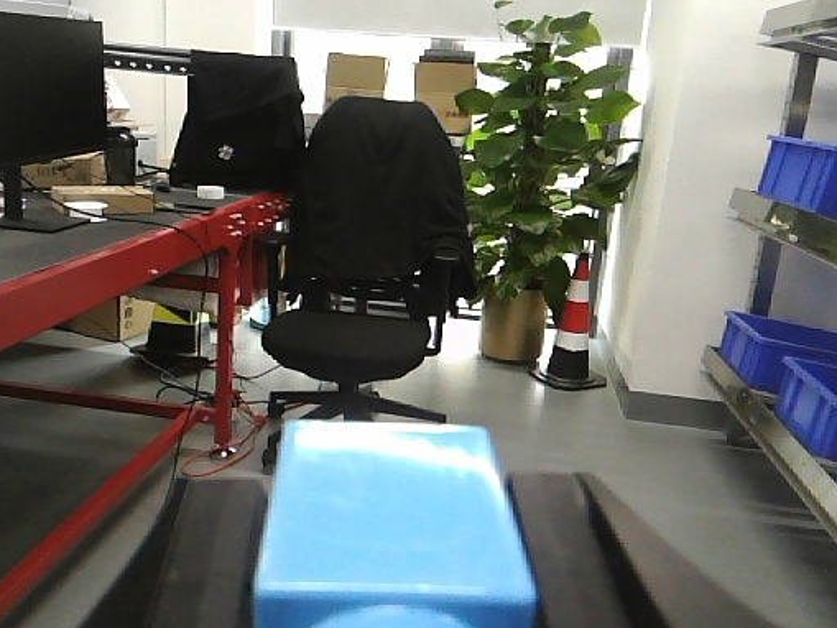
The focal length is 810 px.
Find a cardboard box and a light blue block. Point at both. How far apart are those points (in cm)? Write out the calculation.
Cardboard box: at (352, 76), depth ≈ 309.5 cm
Light blue block: at (397, 599), depth ≈ 8.0 cm
Difference across the image ≈ 95.0 cm
Depth difference = 309.5 − 8.0 = 301.5 cm
Total distance = √(difference across the image² + depth difference²) = √(95.0² + 301.5²) = 316.1 cm
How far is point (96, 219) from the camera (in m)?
1.938
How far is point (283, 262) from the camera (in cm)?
263.2
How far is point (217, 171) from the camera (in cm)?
256.6
